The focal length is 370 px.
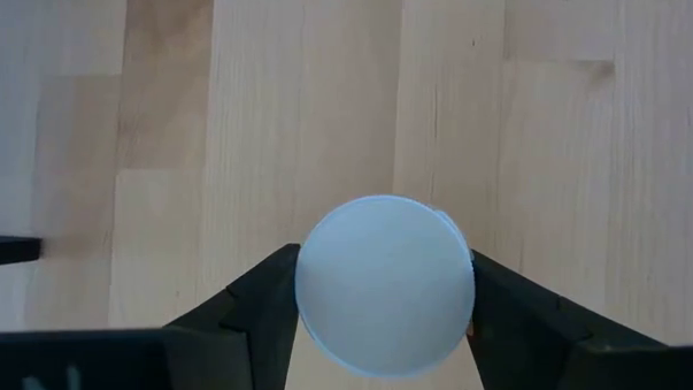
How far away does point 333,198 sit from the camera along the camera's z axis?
0.175 meters

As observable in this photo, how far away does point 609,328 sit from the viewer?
0.192ft

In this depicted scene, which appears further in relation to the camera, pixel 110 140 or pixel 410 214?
pixel 110 140

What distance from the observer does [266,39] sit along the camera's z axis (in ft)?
0.597

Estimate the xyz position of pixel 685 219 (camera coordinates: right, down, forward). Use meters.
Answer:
(0.145, 0.010, 0.155)

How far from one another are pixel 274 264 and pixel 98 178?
15.3 cm

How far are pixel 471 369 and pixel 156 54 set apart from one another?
215mm

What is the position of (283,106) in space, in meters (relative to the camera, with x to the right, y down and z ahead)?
(-0.030, -0.042, 0.180)

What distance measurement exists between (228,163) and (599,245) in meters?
0.174

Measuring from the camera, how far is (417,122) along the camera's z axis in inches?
6.74

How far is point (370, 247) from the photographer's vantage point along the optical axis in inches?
3.59

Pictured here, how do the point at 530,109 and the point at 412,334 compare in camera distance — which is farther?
the point at 530,109

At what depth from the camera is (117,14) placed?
0.193 metres

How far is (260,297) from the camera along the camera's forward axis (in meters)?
0.073

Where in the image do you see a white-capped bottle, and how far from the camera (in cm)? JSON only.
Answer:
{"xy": [384, 283], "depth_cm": 9.0}

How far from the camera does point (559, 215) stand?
0.162 meters

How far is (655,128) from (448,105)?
0.291ft

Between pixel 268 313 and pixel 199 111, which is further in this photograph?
pixel 199 111
